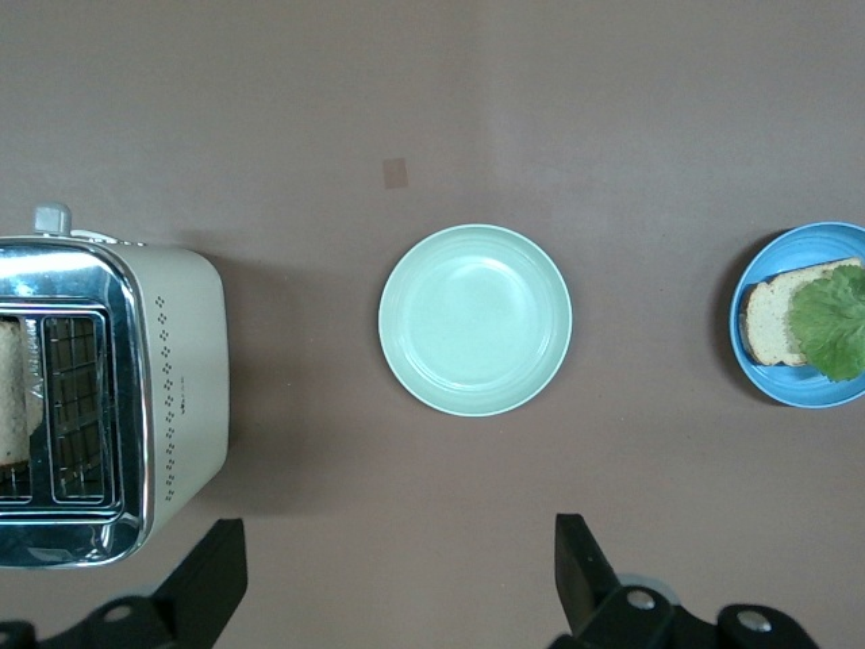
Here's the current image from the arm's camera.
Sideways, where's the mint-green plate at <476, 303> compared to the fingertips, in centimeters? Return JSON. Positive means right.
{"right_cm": 5.1}
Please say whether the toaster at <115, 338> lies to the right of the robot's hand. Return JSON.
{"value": false}
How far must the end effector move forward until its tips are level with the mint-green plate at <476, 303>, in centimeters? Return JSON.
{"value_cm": 39.6}
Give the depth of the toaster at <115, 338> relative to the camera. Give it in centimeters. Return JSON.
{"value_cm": 37.3}
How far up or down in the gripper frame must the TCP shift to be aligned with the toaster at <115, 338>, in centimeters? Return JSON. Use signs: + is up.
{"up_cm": 3.8}
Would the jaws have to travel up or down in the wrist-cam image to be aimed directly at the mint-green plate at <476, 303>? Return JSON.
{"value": "up"}
